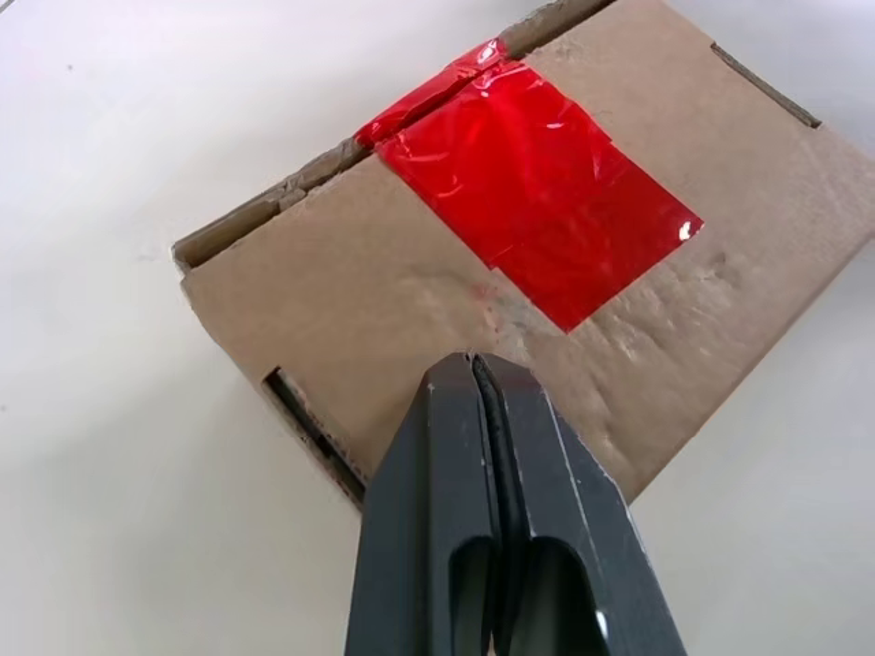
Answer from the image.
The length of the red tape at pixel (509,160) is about 0.07 m.
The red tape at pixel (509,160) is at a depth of 0.12 m.
